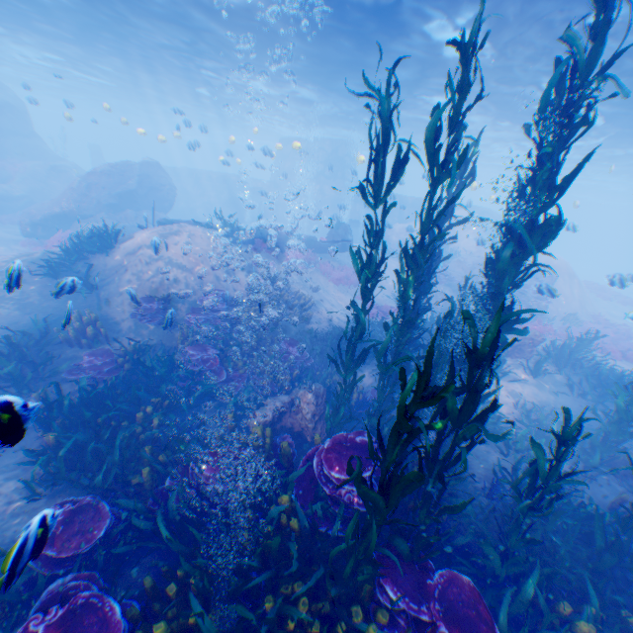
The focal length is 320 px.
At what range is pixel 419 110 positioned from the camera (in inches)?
971

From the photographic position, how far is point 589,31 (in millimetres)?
4395

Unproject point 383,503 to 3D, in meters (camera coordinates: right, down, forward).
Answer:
(0.67, 1.89, 3.20)

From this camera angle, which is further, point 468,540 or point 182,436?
point 182,436

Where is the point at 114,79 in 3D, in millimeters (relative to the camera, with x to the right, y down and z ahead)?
(-19611, -22968, 30688)

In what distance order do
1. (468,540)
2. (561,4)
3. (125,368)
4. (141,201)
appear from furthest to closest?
(141,201) → (561,4) → (125,368) → (468,540)

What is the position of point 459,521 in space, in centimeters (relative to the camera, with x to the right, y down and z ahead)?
(262, 376, 579)

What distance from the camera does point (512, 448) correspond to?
7.97 m

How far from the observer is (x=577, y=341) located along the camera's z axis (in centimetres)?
1279

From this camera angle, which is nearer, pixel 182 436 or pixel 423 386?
pixel 423 386

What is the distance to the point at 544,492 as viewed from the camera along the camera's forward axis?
4367mm

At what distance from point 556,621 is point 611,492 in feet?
16.3

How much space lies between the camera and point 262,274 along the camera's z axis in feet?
47.9

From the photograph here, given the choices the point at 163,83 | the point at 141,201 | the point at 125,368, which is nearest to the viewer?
the point at 125,368

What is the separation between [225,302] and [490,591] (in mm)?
10397

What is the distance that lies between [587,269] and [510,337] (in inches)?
2260

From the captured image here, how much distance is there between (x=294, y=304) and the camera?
13.8m

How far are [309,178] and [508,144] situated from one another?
2053 cm

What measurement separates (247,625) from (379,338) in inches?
360

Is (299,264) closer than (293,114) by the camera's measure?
Yes

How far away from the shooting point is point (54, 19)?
18.3 meters

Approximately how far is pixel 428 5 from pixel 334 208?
894 inches

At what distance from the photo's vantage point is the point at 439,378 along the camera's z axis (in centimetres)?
577
